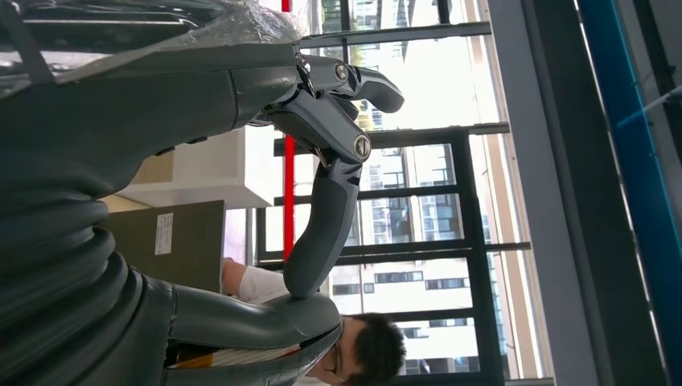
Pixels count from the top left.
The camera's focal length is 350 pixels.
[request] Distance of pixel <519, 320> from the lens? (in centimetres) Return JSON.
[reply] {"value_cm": 278.2}
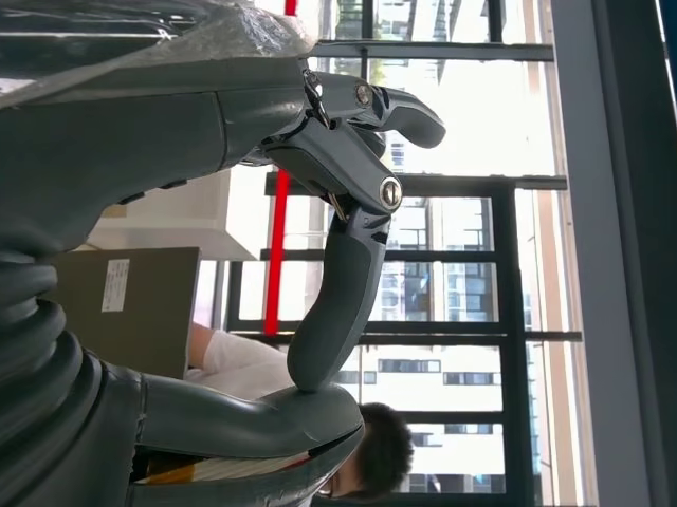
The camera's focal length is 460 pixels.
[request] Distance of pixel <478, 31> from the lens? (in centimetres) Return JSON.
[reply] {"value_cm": 349.1}
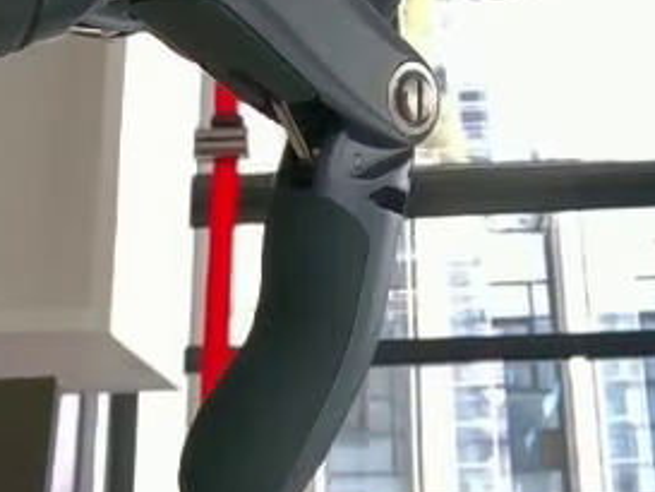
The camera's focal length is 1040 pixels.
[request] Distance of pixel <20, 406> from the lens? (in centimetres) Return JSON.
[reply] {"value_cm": 54.6}
